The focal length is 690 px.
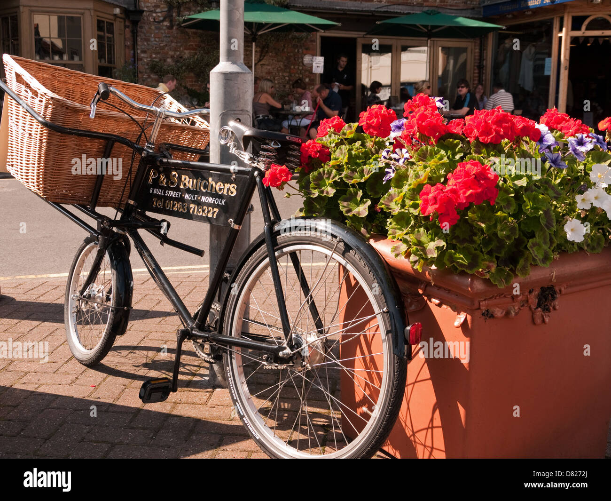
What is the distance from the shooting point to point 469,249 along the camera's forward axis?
224 cm

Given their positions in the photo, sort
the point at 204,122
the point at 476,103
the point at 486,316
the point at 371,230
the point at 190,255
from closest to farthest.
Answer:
1. the point at 486,316
2. the point at 371,230
3. the point at 204,122
4. the point at 190,255
5. the point at 476,103

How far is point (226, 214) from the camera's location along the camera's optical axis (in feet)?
9.68

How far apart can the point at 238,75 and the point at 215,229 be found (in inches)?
30.2

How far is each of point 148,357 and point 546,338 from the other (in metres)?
2.29

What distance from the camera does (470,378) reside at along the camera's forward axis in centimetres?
233

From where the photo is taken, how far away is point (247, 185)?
286 centimetres

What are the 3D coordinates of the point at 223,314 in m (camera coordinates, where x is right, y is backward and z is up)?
(-0.34, -2.87, -0.27)

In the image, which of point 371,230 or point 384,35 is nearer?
point 371,230

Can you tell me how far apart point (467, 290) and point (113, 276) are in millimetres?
2009

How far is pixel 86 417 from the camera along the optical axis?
316cm

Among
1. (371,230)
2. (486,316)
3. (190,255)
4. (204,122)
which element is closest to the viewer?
(486,316)

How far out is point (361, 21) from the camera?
60.4 ft

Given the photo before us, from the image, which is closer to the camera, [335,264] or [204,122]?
[335,264]

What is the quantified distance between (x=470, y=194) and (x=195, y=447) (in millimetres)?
1582

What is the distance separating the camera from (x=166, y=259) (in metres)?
6.38

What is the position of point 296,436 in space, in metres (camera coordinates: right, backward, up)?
(-0.04, -3.00, -0.81)

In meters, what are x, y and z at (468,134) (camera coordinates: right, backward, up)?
(0.58, -2.45, 0.41)

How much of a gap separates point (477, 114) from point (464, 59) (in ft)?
60.9

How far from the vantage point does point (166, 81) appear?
14.7 meters

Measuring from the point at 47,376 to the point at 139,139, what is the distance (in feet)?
4.37

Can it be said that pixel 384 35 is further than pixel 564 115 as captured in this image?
Yes

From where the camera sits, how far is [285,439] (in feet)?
9.70
